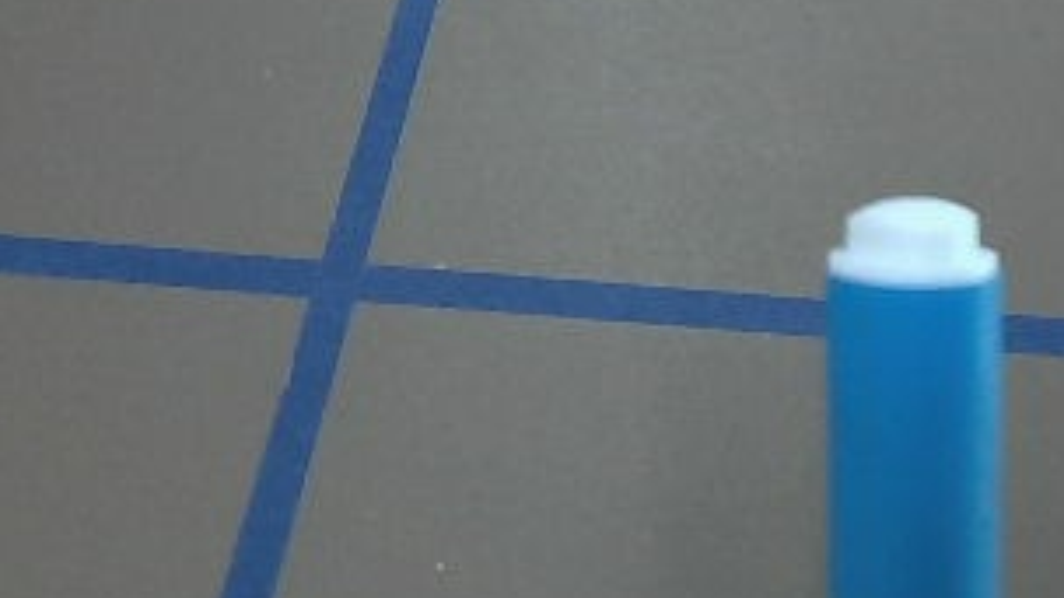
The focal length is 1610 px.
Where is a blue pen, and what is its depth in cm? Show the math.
Pixel: (915, 305)
Endpoints: (831, 577), (999, 577)
Apparent size = 999 − 831 = 168 px
Real size ≈ 1.5 cm
Distance = focal length × real size ÷ apparent size = 1610 × 1.5 ÷ 168 = 14.4 cm
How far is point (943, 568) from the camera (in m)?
0.145
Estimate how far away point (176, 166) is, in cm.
38.6
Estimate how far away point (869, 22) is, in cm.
42.9
